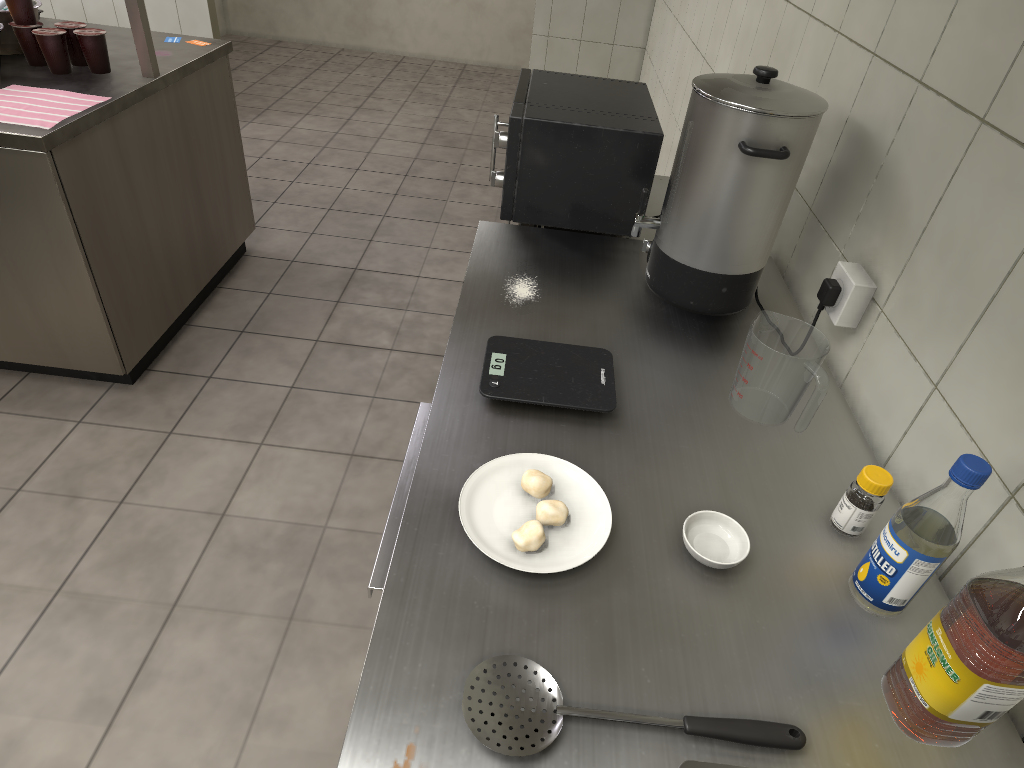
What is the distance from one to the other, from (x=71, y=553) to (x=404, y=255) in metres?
1.946

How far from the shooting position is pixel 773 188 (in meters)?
1.145

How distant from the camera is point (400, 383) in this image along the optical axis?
8.058ft

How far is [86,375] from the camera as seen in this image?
2290 millimetres

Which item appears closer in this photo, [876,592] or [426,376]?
[876,592]

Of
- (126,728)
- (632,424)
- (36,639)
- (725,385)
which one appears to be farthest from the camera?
(36,639)

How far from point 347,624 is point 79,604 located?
0.674m

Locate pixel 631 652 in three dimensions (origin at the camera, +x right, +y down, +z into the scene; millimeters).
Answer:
(132, 297, 723)

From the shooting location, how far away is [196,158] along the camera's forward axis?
97.15 inches

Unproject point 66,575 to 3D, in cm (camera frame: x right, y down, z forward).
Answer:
(-116.7, 50.2, 170.9)

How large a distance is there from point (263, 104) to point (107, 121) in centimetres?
319.7

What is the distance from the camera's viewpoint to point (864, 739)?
2.208ft

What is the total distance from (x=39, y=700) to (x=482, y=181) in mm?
3381

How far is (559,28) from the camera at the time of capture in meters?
3.952

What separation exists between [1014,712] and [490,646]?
57.1 cm

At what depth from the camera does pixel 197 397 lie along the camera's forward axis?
2287 mm

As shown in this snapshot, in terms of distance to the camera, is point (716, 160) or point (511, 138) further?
point (511, 138)

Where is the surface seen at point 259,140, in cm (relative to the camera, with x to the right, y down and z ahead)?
(-163.8, -158.0, 423.4)

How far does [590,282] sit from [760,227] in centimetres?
34.5

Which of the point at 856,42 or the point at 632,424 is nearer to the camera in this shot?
the point at 632,424

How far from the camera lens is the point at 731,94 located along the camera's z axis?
3.570 feet

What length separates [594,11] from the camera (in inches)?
152.89

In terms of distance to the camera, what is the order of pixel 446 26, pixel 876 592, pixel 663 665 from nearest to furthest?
pixel 663 665 < pixel 876 592 < pixel 446 26
